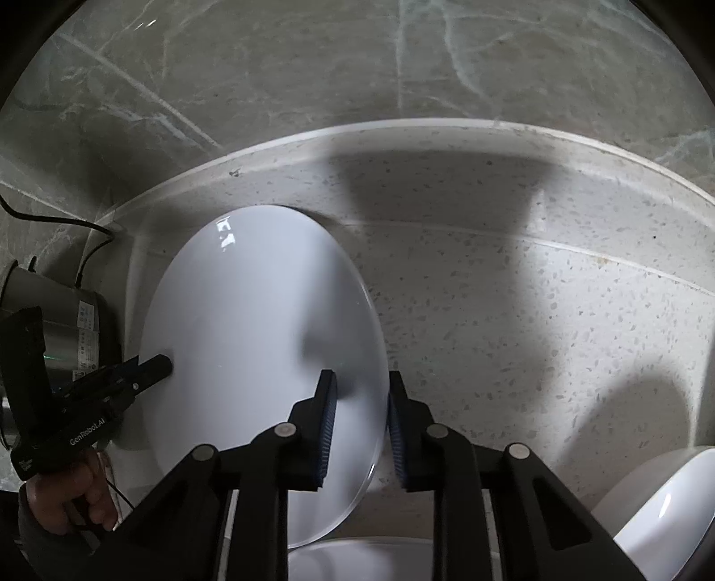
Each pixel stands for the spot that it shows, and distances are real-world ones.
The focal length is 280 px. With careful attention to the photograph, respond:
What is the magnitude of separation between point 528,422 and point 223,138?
19.4 cm

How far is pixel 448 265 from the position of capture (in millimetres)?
122

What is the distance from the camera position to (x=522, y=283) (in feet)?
0.355

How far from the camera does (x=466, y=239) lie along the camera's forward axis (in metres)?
0.122

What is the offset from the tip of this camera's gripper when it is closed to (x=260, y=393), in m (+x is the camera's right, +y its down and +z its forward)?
(-0.056, 0.009, 0.011)

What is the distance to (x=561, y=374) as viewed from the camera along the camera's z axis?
0.093m

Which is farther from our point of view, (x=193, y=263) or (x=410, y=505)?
(x=193, y=263)

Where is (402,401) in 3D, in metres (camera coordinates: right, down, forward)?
(0.014, 0.029, 0.085)

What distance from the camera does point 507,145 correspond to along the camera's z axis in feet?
0.233

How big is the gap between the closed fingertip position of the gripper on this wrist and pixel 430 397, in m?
0.035

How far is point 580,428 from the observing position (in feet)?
0.272

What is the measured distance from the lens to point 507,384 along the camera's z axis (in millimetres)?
101

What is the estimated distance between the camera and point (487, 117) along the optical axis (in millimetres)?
69

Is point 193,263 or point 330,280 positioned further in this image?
point 193,263

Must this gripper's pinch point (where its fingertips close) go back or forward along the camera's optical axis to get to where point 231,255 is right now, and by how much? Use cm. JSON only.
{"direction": "forward", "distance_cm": 2.9}

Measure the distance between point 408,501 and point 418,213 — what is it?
0.464ft

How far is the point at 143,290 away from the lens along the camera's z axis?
0.720 feet

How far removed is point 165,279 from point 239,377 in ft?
0.347

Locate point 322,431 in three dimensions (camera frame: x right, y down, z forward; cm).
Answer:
(-1.1, 3.5, 7.4)

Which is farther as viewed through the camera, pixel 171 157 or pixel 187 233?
pixel 187 233

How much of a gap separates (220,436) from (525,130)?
0.212 meters

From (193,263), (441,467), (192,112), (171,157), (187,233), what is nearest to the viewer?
(441,467)

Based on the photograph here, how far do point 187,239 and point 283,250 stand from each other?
0.131m

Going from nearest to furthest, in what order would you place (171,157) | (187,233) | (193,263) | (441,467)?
(441,467)
(171,157)
(193,263)
(187,233)

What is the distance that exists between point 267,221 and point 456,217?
99 millimetres

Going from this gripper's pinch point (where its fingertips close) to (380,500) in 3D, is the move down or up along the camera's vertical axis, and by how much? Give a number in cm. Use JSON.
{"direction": "down", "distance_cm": 5.8}

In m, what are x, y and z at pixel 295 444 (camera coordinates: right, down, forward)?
(-0.017, 0.036, 0.067)
